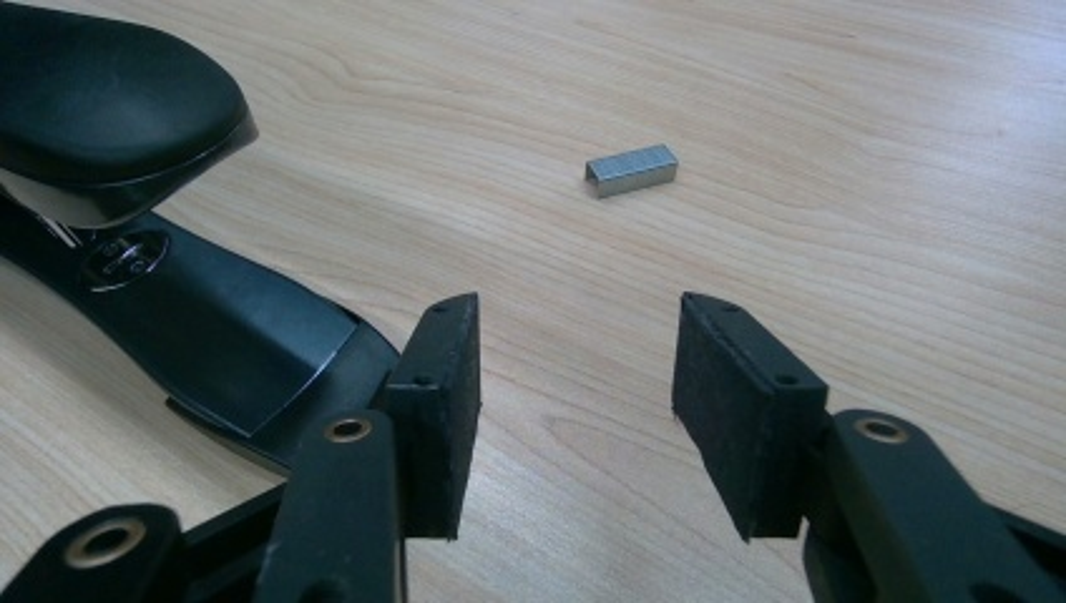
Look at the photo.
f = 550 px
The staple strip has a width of 1.6 centimetres.
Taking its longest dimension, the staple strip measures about 3.6 centimetres.
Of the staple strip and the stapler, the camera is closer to the stapler.
